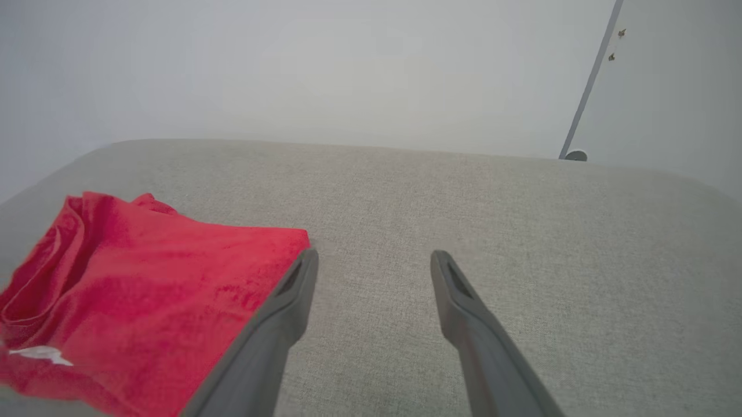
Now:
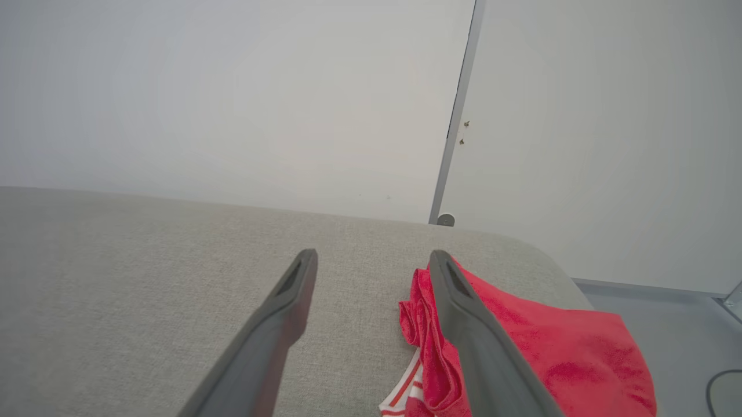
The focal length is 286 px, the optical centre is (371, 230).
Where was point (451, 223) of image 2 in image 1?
[583, 159]
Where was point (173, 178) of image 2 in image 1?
[286, 124]
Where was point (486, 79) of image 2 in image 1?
out of view
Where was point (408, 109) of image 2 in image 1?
[549, 16]
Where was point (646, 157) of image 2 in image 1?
out of view
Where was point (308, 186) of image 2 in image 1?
[419, 124]
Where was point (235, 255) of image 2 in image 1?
[377, 194]
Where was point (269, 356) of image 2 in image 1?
on the gripper
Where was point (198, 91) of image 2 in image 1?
[308, 28]
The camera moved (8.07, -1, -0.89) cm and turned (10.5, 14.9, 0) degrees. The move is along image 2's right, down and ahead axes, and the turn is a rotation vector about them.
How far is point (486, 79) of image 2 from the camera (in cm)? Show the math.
Same point in image 1: out of view, so can't triangulate
Depth by eye ≈ 56.1 cm
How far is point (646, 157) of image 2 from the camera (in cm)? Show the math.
Same point in image 1: out of view, so can't triangulate
Depth by eye ≈ 62.6 cm
